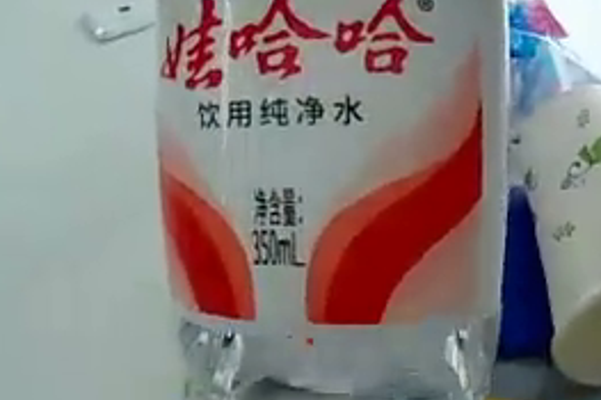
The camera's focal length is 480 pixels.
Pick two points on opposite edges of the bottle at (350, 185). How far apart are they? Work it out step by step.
Physical size ≈ 5.0 cm
Edges: (161, 185), (503, 185)
Apparent size = 503 − 161 = 342 px
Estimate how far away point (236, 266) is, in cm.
6.4
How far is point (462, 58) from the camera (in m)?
0.061
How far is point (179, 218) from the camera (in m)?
0.068
